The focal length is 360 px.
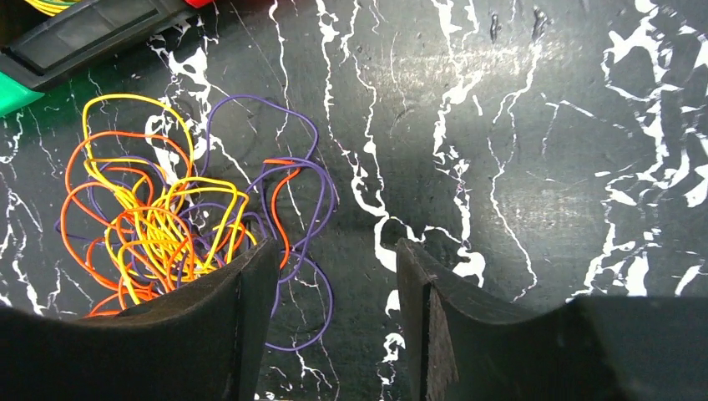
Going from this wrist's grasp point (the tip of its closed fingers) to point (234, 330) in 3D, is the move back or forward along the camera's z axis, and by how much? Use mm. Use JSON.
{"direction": "back", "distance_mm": 60}

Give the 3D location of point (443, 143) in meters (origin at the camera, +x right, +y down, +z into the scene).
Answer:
(0.050, -0.034, 0.204)

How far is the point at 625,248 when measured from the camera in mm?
194

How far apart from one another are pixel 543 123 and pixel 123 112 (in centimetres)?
26.5

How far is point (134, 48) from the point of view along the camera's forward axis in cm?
23.5

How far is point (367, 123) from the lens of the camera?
21.1cm

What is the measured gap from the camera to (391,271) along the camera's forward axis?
226 millimetres

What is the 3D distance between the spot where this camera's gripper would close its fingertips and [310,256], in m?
0.092

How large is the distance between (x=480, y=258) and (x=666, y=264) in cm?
9.5

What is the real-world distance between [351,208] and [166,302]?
0.150 metres

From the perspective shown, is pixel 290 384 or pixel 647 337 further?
pixel 290 384

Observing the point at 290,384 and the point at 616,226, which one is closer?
the point at 616,226

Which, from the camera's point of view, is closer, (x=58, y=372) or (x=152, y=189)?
(x=58, y=372)

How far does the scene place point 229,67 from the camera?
22.3 cm

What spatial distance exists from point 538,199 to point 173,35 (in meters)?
0.242

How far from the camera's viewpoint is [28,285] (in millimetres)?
301

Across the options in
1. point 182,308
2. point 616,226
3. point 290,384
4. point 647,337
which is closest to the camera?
point 647,337

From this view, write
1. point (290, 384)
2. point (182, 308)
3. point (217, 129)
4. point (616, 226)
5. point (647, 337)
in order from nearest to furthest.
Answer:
point (647, 337), point (182, 308), point (616, 226), point (217, 129), point (290, 384)

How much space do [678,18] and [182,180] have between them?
28.2cm

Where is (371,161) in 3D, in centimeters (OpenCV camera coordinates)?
(1.0, -2.5, 21.5)

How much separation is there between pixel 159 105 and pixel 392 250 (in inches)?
7.12

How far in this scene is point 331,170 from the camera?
0.222 m

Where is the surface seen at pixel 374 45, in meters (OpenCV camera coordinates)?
(0.011, -0.089, 0.202)

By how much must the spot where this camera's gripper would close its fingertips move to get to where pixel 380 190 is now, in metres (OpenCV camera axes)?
(0.023, -0.026, 0.068)

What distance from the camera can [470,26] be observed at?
0.189m

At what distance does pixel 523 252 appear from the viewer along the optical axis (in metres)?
0.206

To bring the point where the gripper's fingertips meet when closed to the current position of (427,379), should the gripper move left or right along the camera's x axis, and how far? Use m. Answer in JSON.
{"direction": "right", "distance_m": 0.025}
